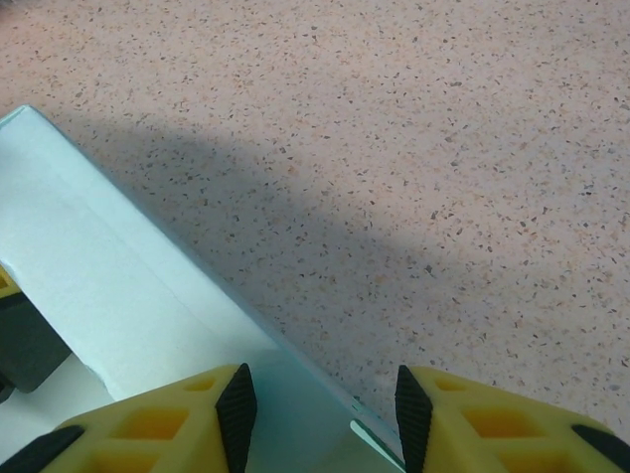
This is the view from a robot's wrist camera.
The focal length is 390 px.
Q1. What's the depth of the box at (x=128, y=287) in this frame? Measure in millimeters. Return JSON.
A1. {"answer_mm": 109}

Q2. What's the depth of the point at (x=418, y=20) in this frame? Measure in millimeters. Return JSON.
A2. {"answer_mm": 275}

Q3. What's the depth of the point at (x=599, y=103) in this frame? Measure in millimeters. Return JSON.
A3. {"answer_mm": 238}

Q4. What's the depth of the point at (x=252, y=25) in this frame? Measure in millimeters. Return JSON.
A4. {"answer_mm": 285}

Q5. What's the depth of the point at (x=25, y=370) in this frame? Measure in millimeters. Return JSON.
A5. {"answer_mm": 157}

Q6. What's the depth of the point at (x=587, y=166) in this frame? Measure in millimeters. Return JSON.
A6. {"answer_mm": 221}

